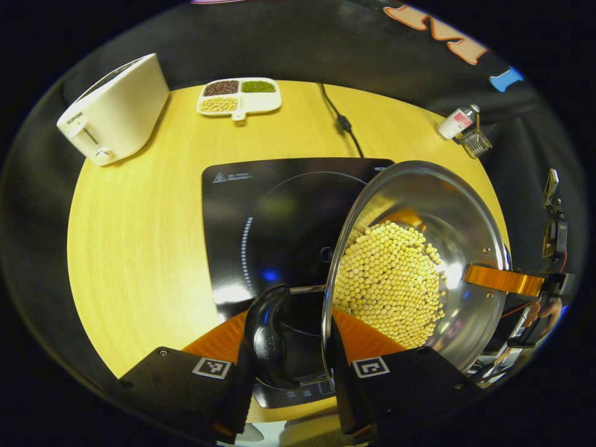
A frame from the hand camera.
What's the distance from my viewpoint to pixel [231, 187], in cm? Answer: That's 19.8 centimeters.
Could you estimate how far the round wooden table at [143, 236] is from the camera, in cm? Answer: Estimated at 20.1 centimeters.
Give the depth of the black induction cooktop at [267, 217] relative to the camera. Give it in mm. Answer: 196 millimeters.
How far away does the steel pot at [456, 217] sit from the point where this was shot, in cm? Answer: I'd say 19.5 centimeters.
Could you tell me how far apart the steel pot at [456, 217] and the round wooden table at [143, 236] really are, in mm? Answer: Estimated: 406 millimeters.
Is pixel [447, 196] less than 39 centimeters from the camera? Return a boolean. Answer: True
